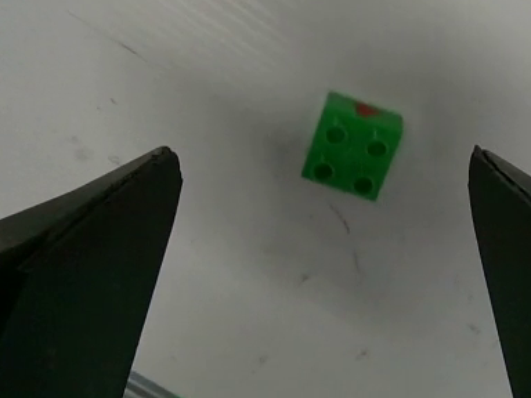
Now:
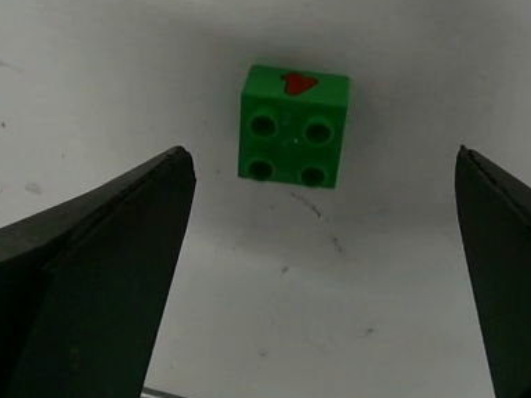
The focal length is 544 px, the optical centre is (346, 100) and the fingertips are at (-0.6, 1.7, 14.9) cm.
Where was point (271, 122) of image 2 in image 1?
[342, 133]
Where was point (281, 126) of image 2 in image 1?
[349, 137]
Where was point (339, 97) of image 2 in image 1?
[395, 125]
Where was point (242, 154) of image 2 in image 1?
[311, 155]
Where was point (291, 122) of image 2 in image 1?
[357, 136]
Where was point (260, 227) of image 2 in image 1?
[296, 233]
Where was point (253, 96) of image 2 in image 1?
[334, 110]
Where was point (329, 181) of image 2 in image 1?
[373, 194]
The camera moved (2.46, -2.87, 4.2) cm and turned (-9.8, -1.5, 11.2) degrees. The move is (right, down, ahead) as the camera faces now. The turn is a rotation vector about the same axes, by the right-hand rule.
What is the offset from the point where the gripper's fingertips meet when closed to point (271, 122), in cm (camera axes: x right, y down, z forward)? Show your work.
Match in image 1: (342, 133)
Lens distortion: small
Without the rotation = (342, 133) rotated by (9.8, 1.5, -11.2) degrees = (354, 39)
Shift in x = 354 - 271 = 83 px
Pixels from centre = 354 - 346 = 8 px
Depth = (focal length * move right - pixels from centre * move ahead) / shift = (544 * 2.46 - 8 * 4.2) / 83 = (1338.24 - 33.6) / 83 = 1304.64 / 83 = 15.7 cm
Right of the camera = (x - centre x) * depth / focal length = (271 - 346) * 15.7 / 544 = -2.2 cm
Down from the camera = (y - centre y) * depth / focal length = (122 - 100) * 15.7 / 544 = 0.6 cm
From the fingertips = (right, down, depth) - fingertips = (-2.2, 0.6, 15.7) - (-0.6, 1.7, 14.9) = (-1.6, -1.1, 0.8) cm
Between the fingers? maybe
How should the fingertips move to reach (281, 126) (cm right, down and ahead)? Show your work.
Match in image 1: (349, 137)
Lens distortion: small
Without the rotation = (349, 137) rotated by (9.8, 1.5, -11.2) degrees = (361, 42)
Shift in y = 42 - 126 = -84 px
Pixels from centre = 42 - 100 = -58 px
Depth = (focal length * move down - pixels from centre * move ahead) / shift = (544 * (-2.87) - (-58) * 4.2) / (-84) = (-1561.28 - (-243.6)) / (-84) = -1317.68 / (-84) = 15.7 cm
Right of the camera = (x - centre x) * depth / focal length = (281 - 346) * 15.7 / 544 = -1.9 cm
Down from the camera = (y - centre y) * depth / focal length = (126 - 100) * 15.7 / 544 = 0.8 cm
From the fingertips = (right, down, depth) - fingertips = (-1.9, 0.8, 15.7) - (-0.6, 1.7, 14.9) = (-1.3, -0.9, 0.8) cm
Between the fingers? maybe
